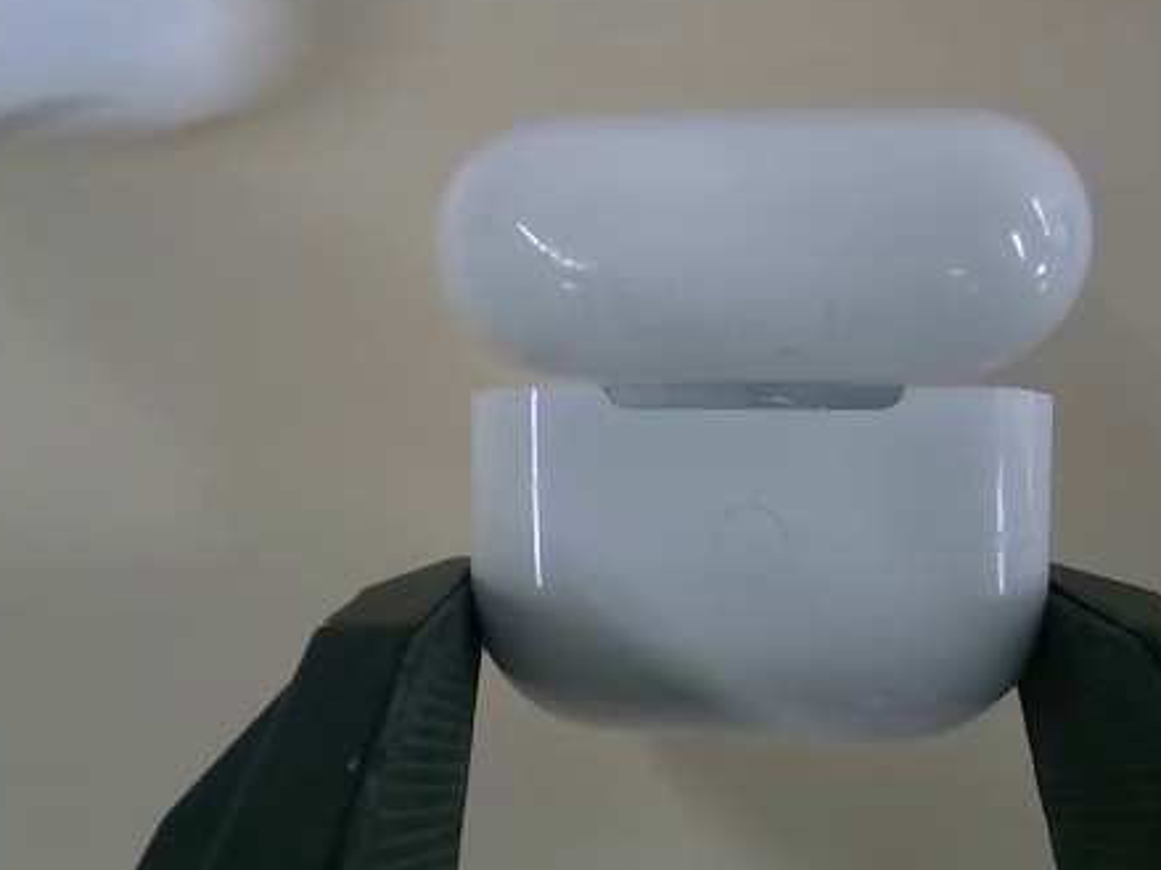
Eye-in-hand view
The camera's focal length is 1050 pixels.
| the lid physical width | 2 centimetres |
| the white case depth value | 8 centimetres |
| object length the lid | 5 centimetres |
